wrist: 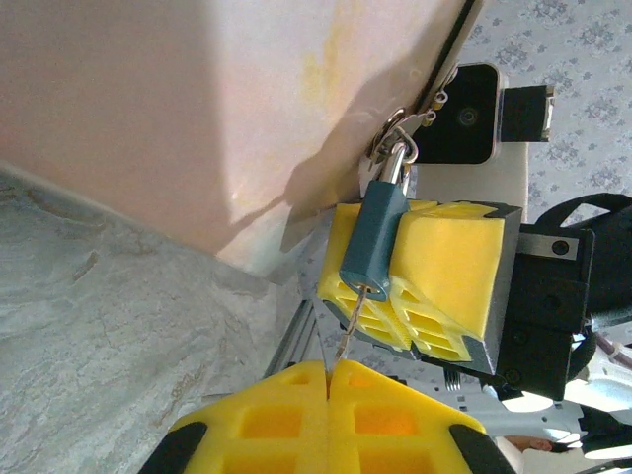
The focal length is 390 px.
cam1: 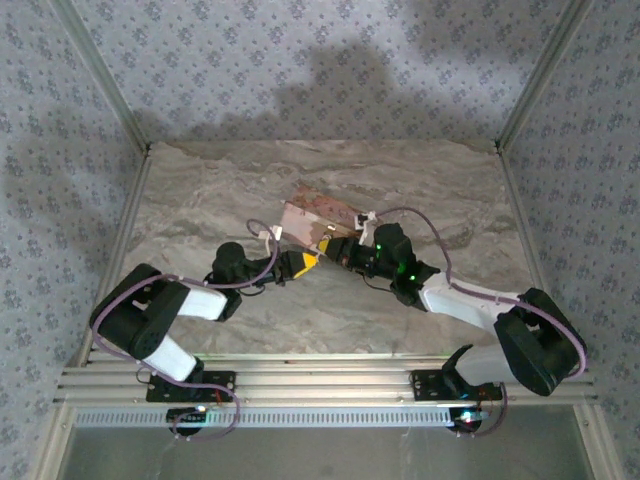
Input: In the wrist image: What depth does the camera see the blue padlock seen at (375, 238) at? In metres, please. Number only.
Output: 0.095
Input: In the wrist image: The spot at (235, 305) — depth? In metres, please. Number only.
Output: 0.409
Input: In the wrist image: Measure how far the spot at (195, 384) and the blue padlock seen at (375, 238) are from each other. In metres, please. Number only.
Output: 0.266
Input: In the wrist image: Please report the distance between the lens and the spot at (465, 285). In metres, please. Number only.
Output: 0.102
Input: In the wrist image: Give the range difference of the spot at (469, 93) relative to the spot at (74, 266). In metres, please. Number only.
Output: -0.048
